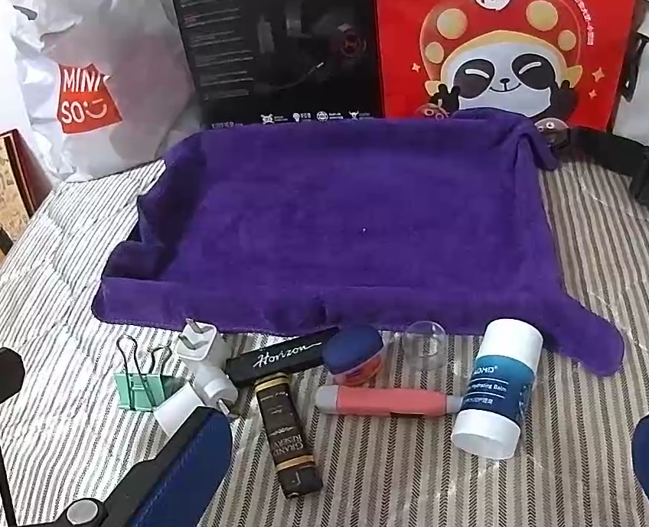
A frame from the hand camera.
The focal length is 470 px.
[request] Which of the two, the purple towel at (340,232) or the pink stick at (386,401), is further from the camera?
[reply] purple towel
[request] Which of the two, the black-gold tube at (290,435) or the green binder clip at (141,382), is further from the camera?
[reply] green binder clip
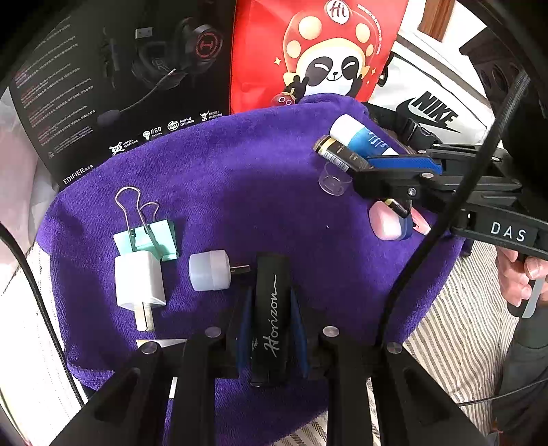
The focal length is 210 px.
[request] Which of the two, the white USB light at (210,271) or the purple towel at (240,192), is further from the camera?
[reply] purple towel
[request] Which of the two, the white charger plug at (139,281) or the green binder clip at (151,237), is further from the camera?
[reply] green binder clip
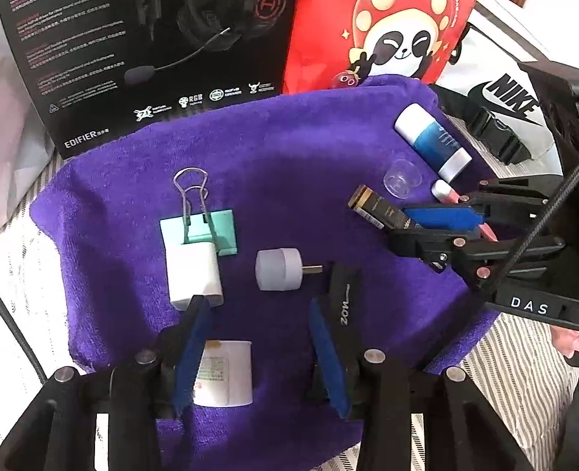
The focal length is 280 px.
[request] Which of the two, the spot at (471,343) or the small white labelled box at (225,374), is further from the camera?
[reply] spot at (471,343)
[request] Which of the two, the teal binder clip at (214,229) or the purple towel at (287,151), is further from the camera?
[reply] purple towel
